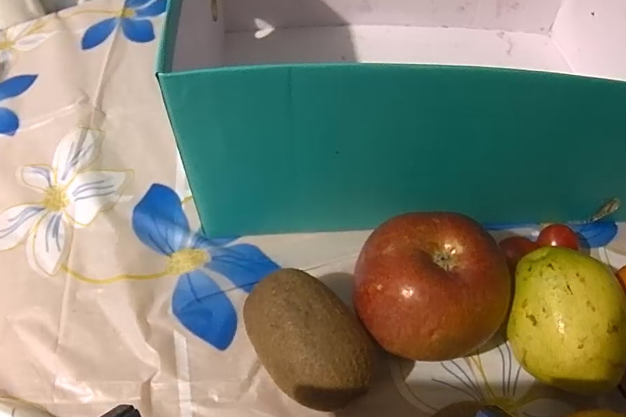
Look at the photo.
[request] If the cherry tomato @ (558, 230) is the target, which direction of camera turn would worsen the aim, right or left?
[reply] left
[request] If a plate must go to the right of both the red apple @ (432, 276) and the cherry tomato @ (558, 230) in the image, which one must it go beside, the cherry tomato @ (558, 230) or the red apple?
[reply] the cherry tomato
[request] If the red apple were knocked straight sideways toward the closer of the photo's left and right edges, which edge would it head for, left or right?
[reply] right
